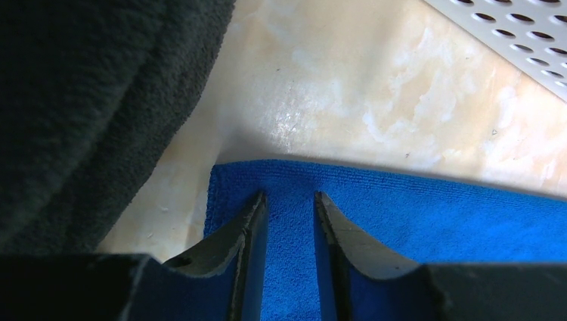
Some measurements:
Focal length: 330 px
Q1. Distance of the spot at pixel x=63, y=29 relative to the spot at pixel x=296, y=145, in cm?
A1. approximately 11.6 centimeters

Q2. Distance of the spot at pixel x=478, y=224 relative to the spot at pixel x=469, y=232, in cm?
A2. approximately 0.8 centimeters

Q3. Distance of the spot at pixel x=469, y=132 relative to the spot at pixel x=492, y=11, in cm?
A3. approximately 8.2 centimeters

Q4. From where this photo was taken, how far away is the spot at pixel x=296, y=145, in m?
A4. approximately 0.149 meters

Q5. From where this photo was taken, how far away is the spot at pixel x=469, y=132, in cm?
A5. approximately 18.3 centimeters

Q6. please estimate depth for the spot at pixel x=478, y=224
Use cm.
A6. approximately 20.8 centimeters

